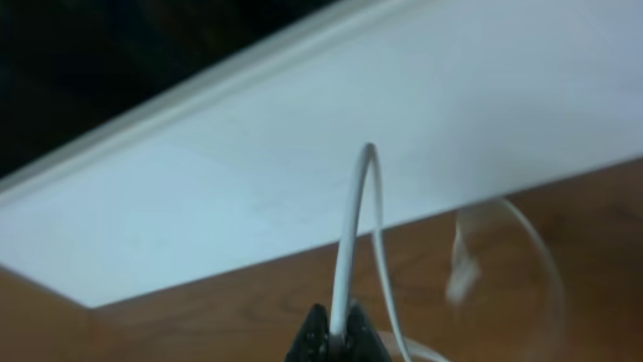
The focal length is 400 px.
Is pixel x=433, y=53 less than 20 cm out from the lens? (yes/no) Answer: no
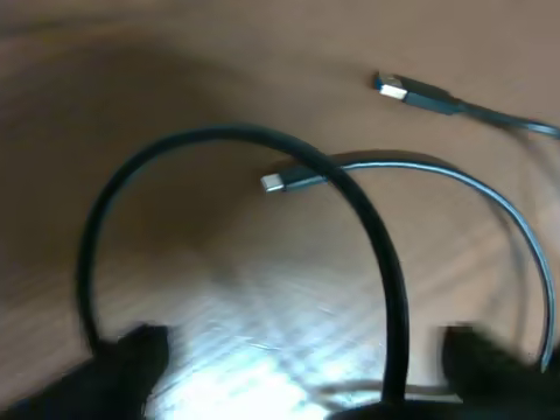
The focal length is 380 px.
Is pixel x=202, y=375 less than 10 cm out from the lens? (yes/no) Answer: no
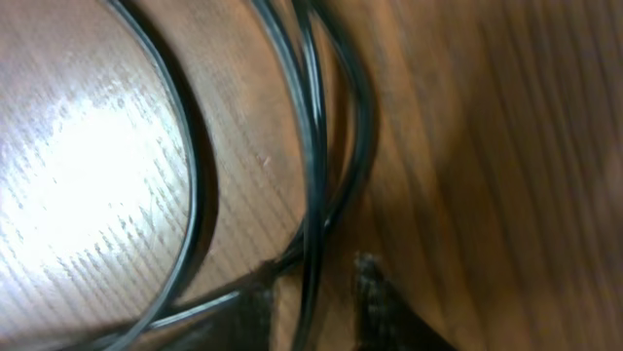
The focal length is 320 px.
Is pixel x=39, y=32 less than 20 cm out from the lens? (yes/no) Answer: yes
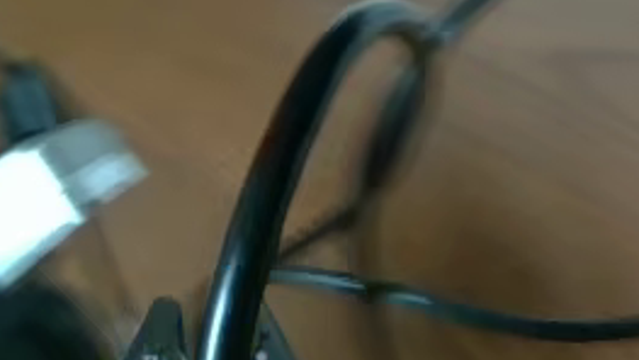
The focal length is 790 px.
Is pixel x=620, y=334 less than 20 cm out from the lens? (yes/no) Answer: no
